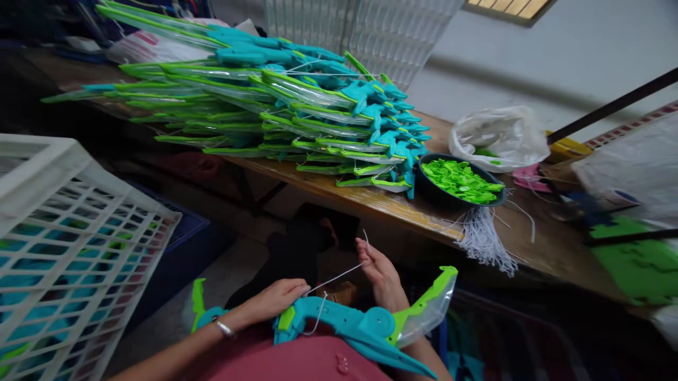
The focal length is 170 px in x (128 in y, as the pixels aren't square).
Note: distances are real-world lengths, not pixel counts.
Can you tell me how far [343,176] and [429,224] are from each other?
312mm

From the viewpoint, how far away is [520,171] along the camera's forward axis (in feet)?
2.704

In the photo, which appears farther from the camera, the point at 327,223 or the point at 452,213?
the point at 327,223

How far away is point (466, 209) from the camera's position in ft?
1.856

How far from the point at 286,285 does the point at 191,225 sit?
532 mm

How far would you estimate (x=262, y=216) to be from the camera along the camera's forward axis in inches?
43.04

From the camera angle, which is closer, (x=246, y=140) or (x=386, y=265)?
(x=386, y=265)

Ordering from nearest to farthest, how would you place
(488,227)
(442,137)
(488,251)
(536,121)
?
(488,251) → (488,227) → (536,121) → (442,137)

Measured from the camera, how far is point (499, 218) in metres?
0.560

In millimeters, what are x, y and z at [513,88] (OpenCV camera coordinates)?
(1573, -1174, 1451)

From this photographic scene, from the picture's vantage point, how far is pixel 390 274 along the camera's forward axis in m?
0.374

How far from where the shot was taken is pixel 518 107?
2.070 ft

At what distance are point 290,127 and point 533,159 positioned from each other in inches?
36.94

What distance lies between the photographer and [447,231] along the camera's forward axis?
0.475 metres

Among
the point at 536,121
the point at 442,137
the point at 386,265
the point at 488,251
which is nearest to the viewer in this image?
the point at 386,265

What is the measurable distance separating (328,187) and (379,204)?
0.165 meters

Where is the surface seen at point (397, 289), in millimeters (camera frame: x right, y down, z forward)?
(139, 275, 354)

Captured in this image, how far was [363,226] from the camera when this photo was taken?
3.920ft

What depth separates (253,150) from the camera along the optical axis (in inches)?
17.96

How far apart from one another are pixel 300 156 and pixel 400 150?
304mm

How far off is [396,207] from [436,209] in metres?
0.147

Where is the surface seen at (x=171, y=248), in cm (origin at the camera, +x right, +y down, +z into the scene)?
(-55.9, 26.6, 58.4)
